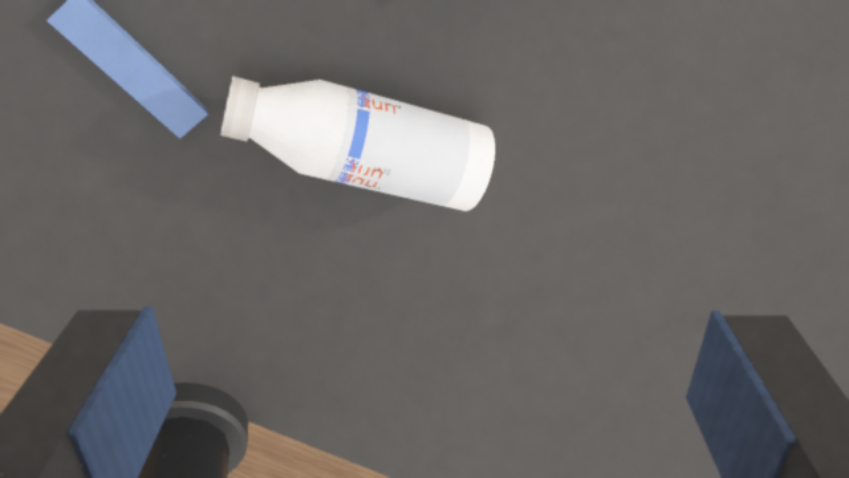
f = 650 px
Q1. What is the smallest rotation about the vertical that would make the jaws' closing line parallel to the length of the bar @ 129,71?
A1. 53 deg.

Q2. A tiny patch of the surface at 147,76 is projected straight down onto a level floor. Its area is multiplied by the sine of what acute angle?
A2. 90 deg.

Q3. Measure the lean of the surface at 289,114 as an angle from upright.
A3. 51 deg.

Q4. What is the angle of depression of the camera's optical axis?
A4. 55 deg.

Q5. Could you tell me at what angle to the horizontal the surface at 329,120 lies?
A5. 35 deg.

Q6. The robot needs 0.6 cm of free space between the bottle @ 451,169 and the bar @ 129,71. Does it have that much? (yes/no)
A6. Yes.

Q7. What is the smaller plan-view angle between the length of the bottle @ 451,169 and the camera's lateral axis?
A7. 20 deg.

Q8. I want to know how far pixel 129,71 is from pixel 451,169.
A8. 17.0 cm.

